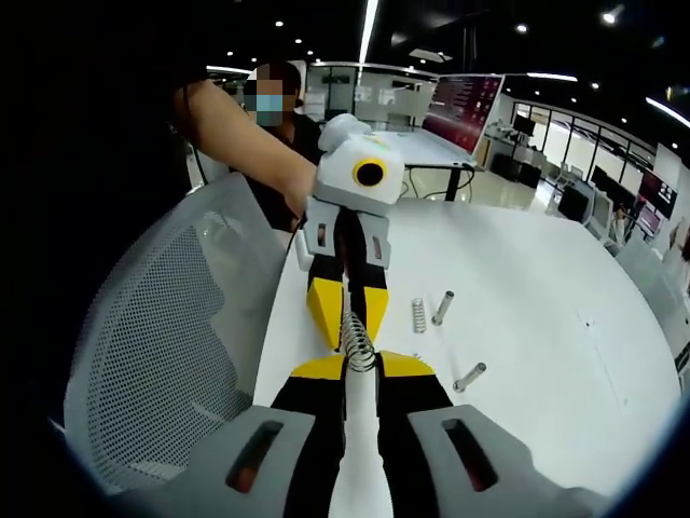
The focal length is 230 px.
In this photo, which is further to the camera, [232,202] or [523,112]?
[523,112]

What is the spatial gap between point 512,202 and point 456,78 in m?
3.460

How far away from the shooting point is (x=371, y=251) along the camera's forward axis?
192mm

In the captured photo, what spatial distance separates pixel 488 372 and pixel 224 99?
0.508m

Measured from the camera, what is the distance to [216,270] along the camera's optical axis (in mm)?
248

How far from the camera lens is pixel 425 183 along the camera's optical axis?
9.922ft

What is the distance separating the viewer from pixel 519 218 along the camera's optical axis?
60.9 cm

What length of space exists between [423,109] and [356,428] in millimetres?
6106

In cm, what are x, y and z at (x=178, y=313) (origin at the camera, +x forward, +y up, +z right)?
(18.3, -6.2, -18.7)

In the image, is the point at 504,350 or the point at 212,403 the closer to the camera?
the point at 212,403

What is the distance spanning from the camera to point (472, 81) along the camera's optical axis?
0.415m

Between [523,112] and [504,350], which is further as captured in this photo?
[523,112]

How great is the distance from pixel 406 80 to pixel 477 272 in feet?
19.412

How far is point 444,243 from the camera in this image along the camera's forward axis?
0.456 metres

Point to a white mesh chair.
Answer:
(174, 325)

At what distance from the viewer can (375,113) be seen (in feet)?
16.019

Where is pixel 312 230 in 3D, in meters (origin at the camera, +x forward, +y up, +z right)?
(0.182, 0.020, -0.034)

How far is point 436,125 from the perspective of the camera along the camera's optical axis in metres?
0.604
